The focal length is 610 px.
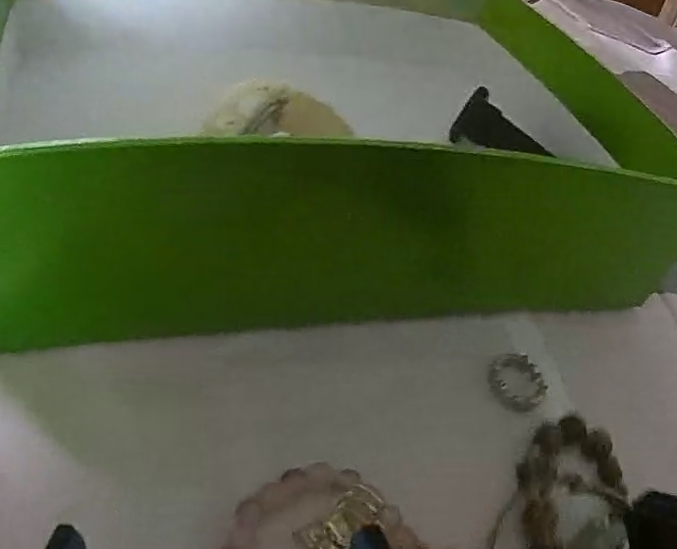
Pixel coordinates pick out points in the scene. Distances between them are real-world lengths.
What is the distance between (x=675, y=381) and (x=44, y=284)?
0.831ft

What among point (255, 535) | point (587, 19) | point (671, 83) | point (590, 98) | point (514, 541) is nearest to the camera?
point (255, 535)

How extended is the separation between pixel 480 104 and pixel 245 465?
0.21 m

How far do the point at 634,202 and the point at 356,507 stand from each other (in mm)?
142

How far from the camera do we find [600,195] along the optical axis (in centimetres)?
19.0

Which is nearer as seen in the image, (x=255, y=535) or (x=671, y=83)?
(x=255, y=535)

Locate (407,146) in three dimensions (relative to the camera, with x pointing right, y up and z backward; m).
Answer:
(0.018, 0.033, -0.151)

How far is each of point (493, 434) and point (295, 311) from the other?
0.250 feet

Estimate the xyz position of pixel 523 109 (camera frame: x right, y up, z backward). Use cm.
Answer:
(10.9, 9.7, -33.1)

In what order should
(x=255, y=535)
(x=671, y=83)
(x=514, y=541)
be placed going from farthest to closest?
(x=671, y=83) → (x=514, y=541) → (x=255, y=535)

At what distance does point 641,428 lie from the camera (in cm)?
21.4

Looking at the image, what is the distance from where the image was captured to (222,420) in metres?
0.17

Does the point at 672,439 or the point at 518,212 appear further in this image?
the point at 672,439

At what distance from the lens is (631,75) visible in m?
0.52

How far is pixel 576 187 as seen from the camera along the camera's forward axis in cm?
18.3

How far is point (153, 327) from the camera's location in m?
0.17

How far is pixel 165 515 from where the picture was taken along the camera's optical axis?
14.1cm

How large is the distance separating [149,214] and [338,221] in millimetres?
51

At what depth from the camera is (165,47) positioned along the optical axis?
304 millimetres

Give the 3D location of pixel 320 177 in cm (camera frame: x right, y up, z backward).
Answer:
(-0.4, 2.4, -15.0)

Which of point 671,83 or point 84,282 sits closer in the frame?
point 84,282

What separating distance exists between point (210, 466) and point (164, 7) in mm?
244

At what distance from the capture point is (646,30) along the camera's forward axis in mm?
769
